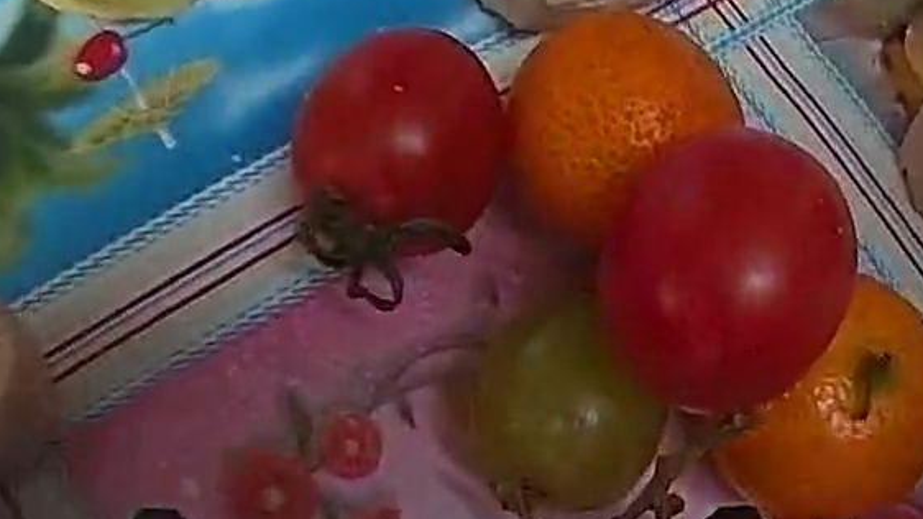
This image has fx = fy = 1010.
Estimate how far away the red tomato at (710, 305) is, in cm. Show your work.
Physical size ≈ 3.1 cm
Edges: (665, 397), (791, 144)
Size in pixels = sqrt((791 - 665)^2 + (397 - 144)^2) = 283 px
Distance from the camera = focal length * physical size / size in pixels = 1010 * 3.1 / 283 = 11.1 cm
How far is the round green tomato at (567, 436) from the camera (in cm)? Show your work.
Physical size ≈ 2.7 cm
Edges: (498, 332), (613, 504)
Size in pixels = sqrt((613 - 498)^2 + (504 - 332)^2) = 207 px
Distance from the camera = focal length * physical size / size in pixels = 1010 * 2.7 / 207 = 13.2 cm
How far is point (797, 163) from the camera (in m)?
0.108
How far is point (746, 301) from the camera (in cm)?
10.3
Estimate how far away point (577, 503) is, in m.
0.127
